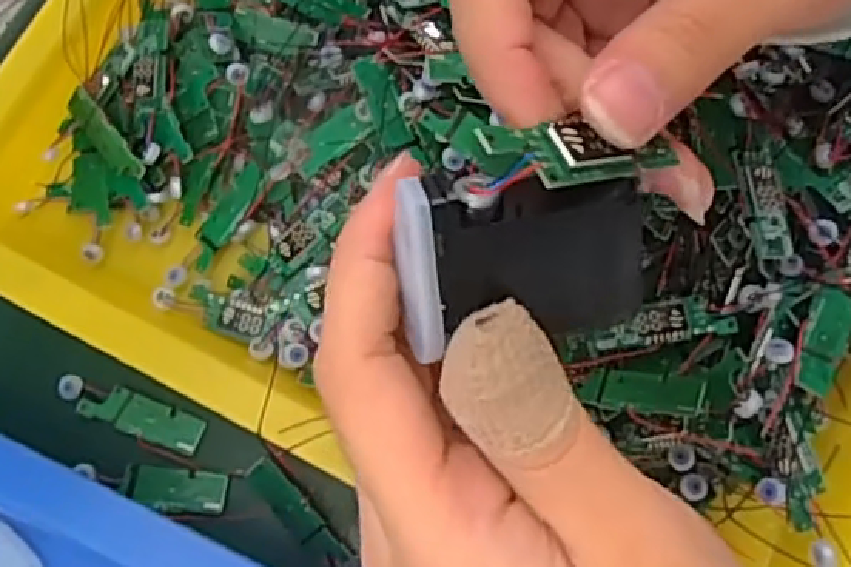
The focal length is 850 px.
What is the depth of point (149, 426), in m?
0.290
